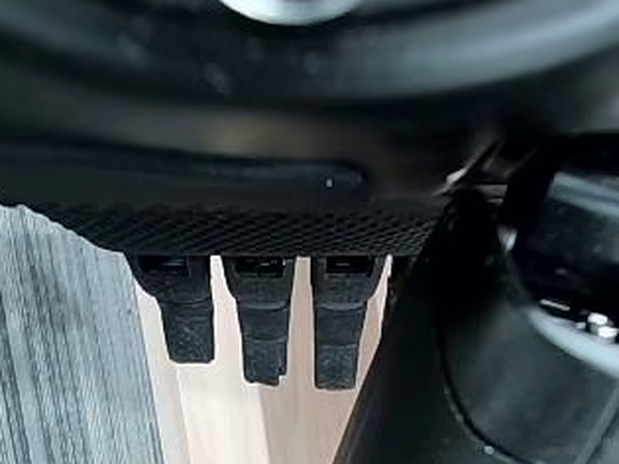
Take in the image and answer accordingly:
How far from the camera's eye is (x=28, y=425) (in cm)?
58.5

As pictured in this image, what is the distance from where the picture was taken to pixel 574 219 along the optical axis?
58 millimetres

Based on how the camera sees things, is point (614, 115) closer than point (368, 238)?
Yes

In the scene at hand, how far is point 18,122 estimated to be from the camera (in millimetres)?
54

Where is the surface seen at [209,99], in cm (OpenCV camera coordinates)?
(-0.8, -1.0, 5.2)

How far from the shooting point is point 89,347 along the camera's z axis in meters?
0.64

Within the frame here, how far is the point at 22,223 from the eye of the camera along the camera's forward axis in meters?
0.63

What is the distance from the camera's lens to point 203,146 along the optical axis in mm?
56

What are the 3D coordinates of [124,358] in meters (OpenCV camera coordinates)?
(-0.210, 0.143, 0.663)

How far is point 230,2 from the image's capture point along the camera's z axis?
4.9 centimetres

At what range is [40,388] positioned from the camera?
0.60 m

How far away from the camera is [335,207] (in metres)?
0.07

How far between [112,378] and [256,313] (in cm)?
55.4

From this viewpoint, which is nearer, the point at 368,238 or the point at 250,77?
the point at 250,77

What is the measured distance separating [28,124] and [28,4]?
1.1 cm

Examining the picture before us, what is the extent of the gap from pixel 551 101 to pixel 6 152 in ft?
0.16

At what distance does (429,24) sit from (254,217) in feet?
0.13

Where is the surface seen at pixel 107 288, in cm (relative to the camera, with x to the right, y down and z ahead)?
(-22.7, 6.4, 67.1)
